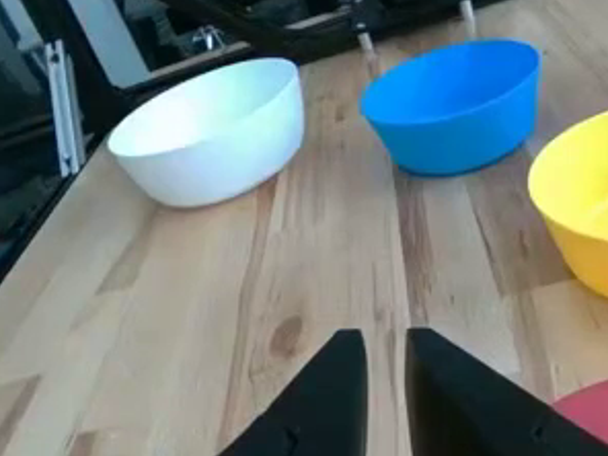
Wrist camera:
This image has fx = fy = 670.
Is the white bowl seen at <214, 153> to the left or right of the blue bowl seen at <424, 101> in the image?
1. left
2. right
1. left
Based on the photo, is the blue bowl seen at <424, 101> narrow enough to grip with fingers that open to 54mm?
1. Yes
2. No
2. No
